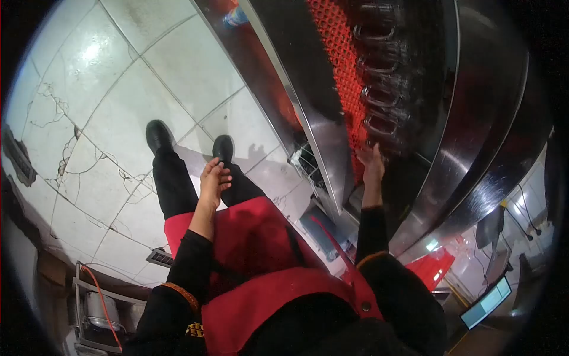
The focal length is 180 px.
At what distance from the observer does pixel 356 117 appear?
48.0cm

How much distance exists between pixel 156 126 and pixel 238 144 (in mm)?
411

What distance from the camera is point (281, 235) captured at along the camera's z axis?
46.8 cm

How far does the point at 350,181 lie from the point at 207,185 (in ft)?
1.734

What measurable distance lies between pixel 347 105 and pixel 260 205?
357mm

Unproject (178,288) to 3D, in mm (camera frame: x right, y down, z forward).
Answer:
(-162, 174, 219)

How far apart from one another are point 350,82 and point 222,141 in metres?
0.613

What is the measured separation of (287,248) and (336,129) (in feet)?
1.130

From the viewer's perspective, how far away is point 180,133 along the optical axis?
0.679 metres

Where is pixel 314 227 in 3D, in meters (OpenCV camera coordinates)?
(0.335, 0.480, 1.740)

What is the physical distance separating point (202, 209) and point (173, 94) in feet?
1.667

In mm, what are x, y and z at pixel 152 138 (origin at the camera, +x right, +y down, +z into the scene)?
(-510, -163, 585)

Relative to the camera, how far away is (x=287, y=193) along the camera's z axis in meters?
1.329

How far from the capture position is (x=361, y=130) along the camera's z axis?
1.727 feet

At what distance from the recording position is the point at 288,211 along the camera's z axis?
1452mm

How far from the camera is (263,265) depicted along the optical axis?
17.40 inches

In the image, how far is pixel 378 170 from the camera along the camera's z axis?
1.447ft

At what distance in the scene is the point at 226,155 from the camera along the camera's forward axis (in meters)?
0.840
